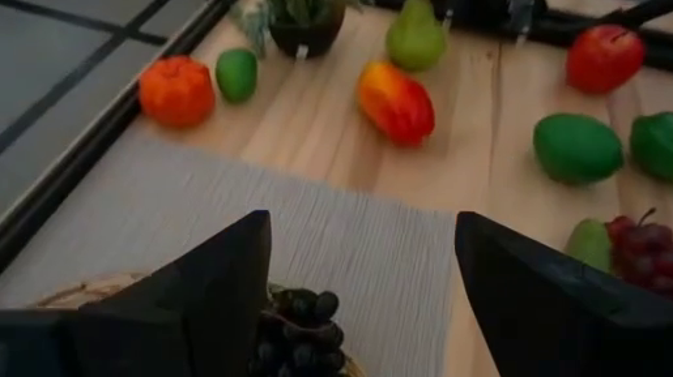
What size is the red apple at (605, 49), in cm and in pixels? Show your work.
True span: about 8.2 cm
Edge pixels: (605, 25), (605, 93)
Apparent span = 93 - 25 = 68 px
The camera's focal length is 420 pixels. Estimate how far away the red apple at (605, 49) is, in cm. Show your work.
Depth = focal length * true span / apparent span = 420 * 8.2 / 68 = 50.6 cm
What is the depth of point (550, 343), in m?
0.070
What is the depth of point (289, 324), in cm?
27.9
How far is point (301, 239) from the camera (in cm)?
38.4
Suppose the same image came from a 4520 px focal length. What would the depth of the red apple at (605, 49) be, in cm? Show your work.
Depth = focal length * true span / apparent span = 4520 * 8.2 / 68 = 545.1 cm
